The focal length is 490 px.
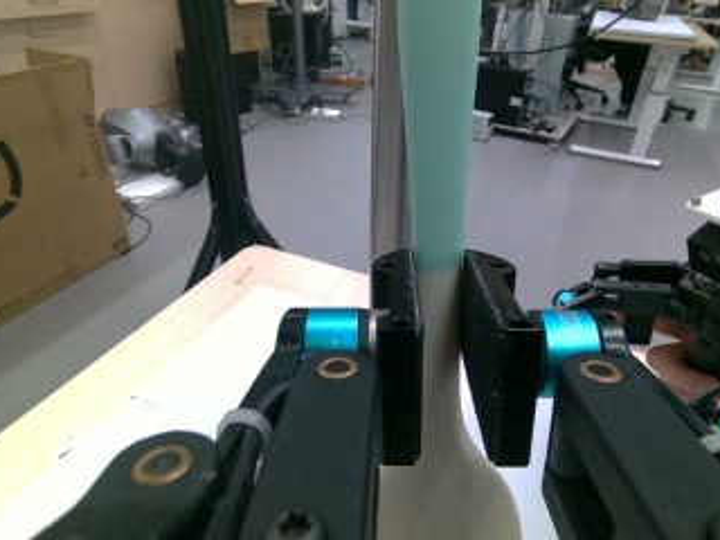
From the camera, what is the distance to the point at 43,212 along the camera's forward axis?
1.58m

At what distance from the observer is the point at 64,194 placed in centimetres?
162.9

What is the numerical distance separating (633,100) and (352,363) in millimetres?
4077

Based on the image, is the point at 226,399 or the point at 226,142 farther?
the point at 226,142

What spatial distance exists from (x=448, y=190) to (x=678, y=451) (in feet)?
0.19

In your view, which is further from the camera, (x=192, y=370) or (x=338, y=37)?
(x=338, y=37)

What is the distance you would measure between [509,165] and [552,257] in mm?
1014

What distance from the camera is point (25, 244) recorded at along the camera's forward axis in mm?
1554

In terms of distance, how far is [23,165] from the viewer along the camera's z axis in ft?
4.87

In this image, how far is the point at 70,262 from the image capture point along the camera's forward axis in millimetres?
1713

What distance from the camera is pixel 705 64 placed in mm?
4346

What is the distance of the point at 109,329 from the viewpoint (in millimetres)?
1551

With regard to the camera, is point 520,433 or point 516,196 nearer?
point 520,433

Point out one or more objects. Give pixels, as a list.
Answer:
- spatula [437, 136]

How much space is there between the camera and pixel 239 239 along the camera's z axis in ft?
4.88

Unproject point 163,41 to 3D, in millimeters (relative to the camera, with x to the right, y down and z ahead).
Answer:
(-1212, -1416, 3093)

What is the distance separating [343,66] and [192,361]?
4.41 meters

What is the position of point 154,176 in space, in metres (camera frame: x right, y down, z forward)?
(-0.981, -0.448, 2.403)
